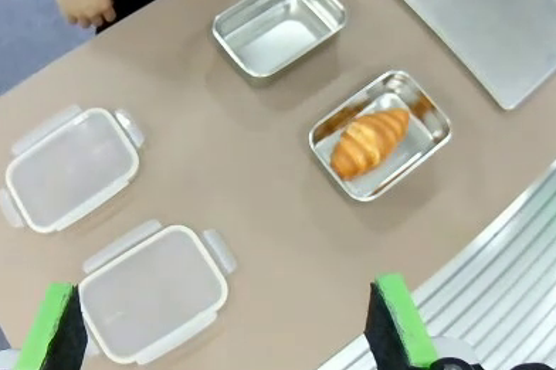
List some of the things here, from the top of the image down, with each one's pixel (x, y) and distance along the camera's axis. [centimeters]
- metal baking tray: [430, 129], 70.7 cm
- croissant: [368, 141], 67.4 cm
- clear plastic lid: [88, 159], 72.7 cm
- clear plastic lid: [152, 298], 66.4 cm

